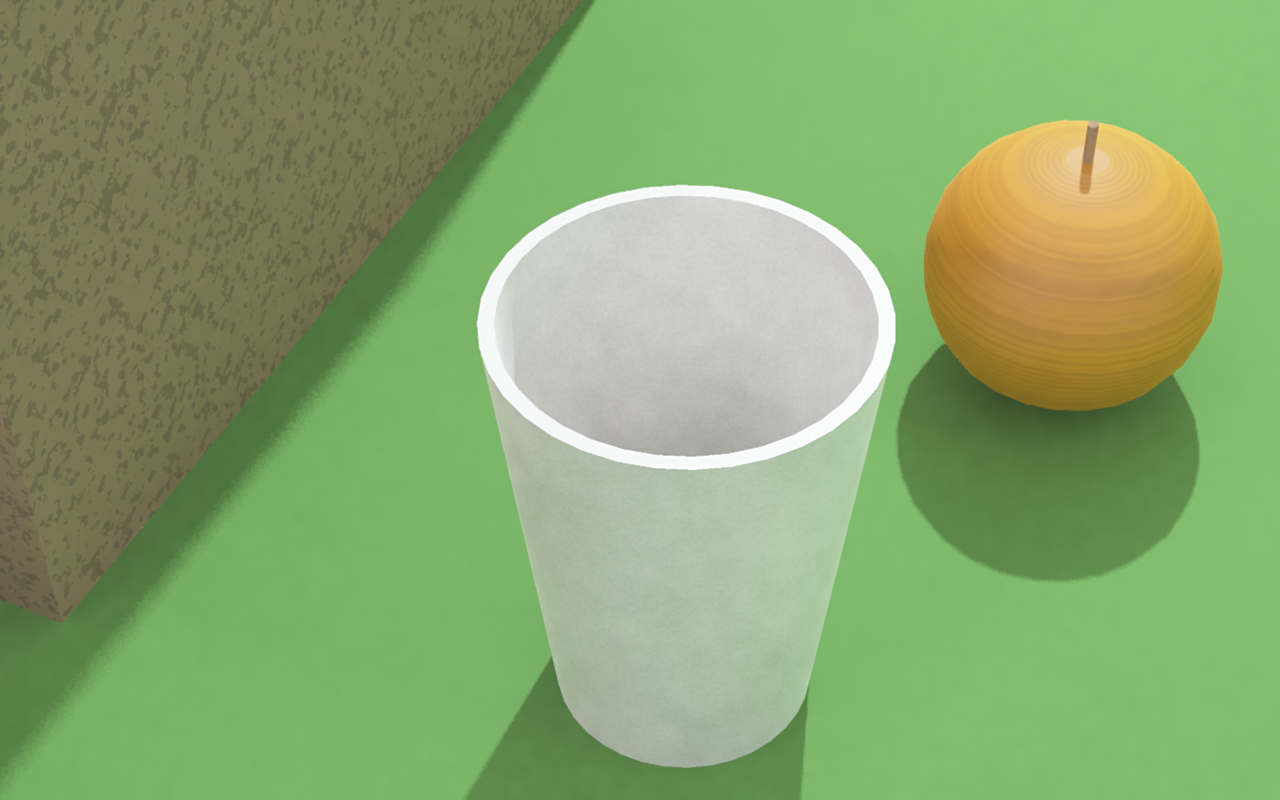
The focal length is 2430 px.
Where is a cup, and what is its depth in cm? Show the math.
Pixel: (685, 369)
Endpoints: (585, 729), (721, 188)
Apparent size = √((721 - 585)² + (729 - 188)²) = 558 px
Real size ≈ 11.6 cm
Distance = focal length × real size / apparent size = 2430 × 11.6 / 558 = 50.5 cm
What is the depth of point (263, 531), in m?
0.55
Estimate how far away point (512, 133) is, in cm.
65.0
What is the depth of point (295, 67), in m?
0.55
